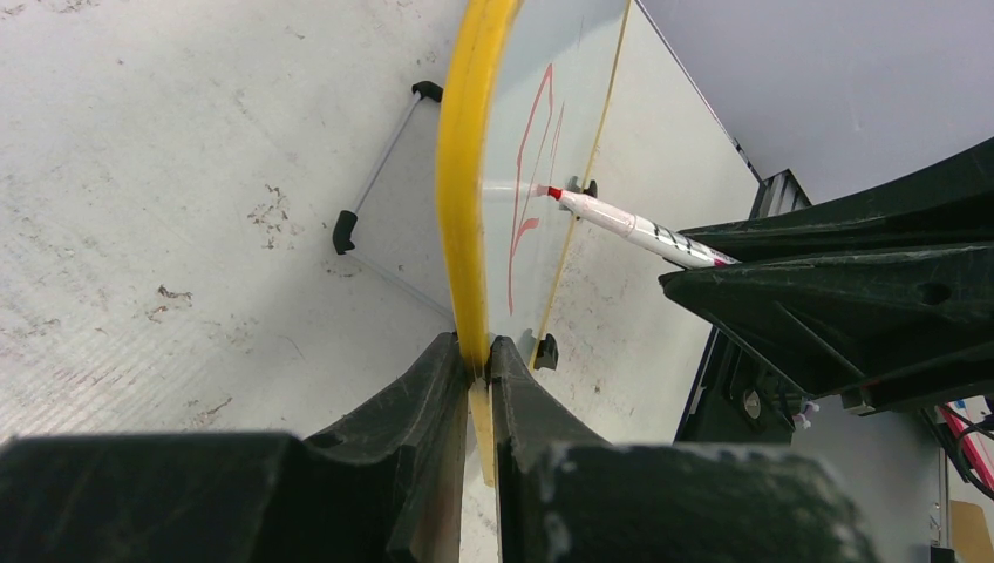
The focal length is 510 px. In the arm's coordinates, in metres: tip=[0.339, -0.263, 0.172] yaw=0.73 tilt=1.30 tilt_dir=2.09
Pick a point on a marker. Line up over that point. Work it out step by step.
Marker: pixel (681, 251)
Where the gripper would land: (311, 399)
Error right in the image ≈ 0.073 m
Error up in the image ≈ 0.041 m
Image right, in the arm's axes = (cos(yaw), sin(yaw)) = (cos(0.73), sin(0.73)) = (0.745, 0.667)
Image up, in the arm's axes = (-sin(yaw), cos(yaw)) = (-0.667, 0.745)
Move = error right × image right + error up × image up = 0.073 × (0.745, 0.667) + 0.041 × (-0.667, 0.745) = (0.027, 0.079) m
Goal = tip + move = (0.339, -0.263) + (0.027, 0.079) = (0.366, -0.184) m
Distance to move = √(0.027² + 0.079²) = 0.083 m
Lined up to begin with (within 0.02 m)? 0.083 ≥ 0.02, so no
